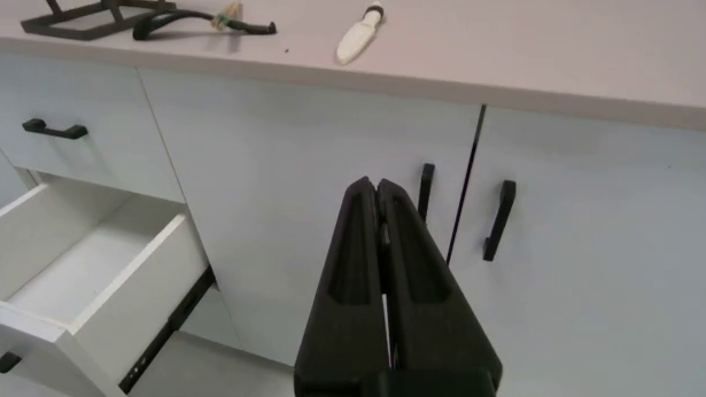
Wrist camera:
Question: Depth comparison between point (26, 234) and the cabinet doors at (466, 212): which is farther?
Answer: Point (26, 234).

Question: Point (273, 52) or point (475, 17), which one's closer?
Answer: Point (273, 52).

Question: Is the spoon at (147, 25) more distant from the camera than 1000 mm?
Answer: No.

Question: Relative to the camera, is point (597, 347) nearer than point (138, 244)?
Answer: Yes.

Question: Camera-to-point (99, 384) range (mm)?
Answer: 489 mm.

